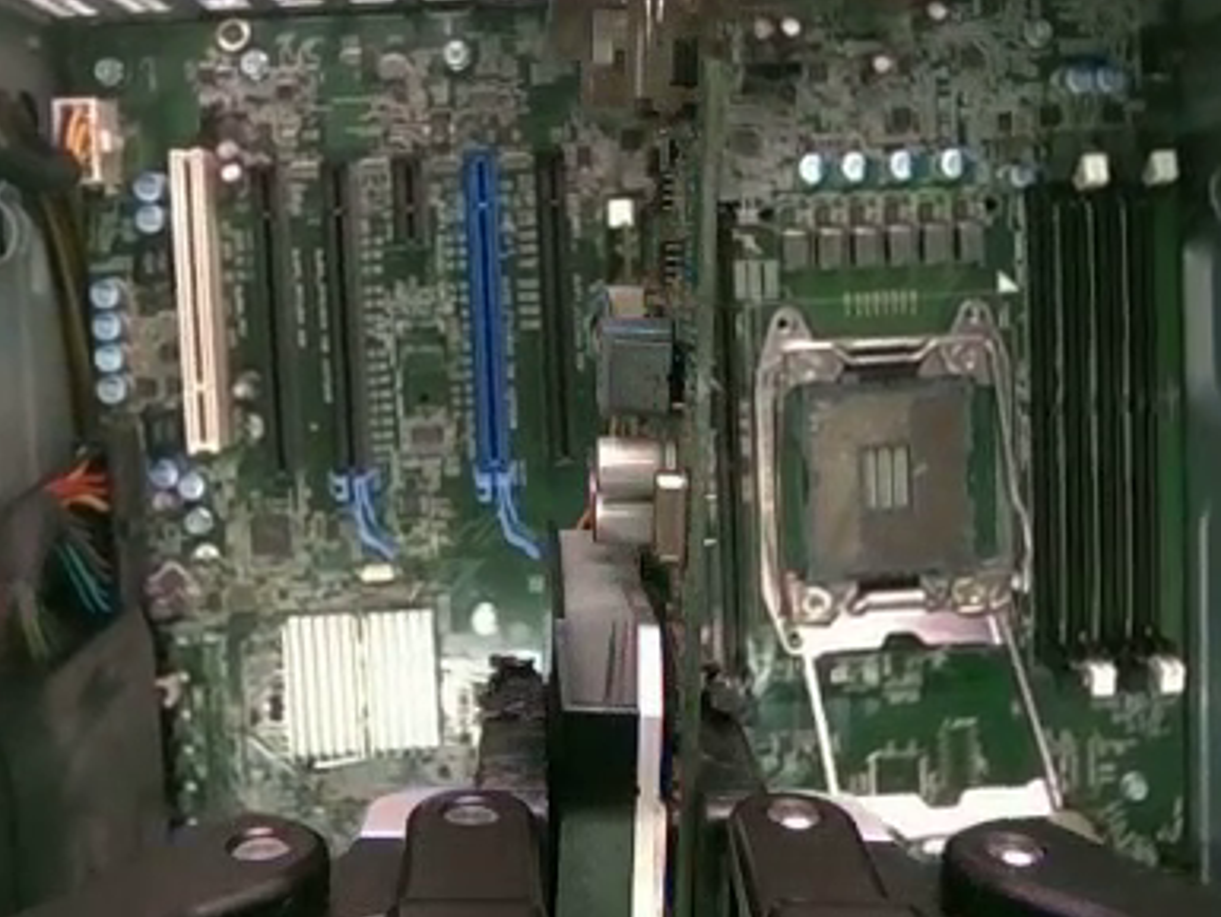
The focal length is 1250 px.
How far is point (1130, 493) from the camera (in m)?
0.37
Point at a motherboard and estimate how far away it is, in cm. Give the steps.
Location: (442, 306)
Edge pixels: (99, 404), (1177, 382)
Size in pixels = sqrt((1177 - 99)^2 + (404 - 382)^2) = 1078 px
Physical size ≈ 31.7 cm
Depth = focal length * physical size / size in pixels = 1250 * 31.7 / 1078 = 36.8 cm
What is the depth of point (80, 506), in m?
0.33
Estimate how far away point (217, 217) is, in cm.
35.9
